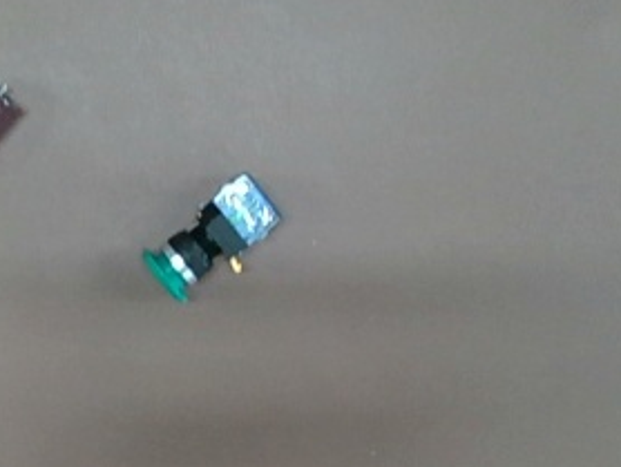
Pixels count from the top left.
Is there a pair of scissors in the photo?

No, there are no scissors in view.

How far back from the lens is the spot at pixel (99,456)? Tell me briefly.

Close to 51.8 centimeters.

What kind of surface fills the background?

It is a plain, flat, greyish-brown surface.

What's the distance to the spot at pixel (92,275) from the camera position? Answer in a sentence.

The camera is 50.8 centimeters from the spot at pixel (92,275).

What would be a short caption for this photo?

Green-capped push button on a plain surface

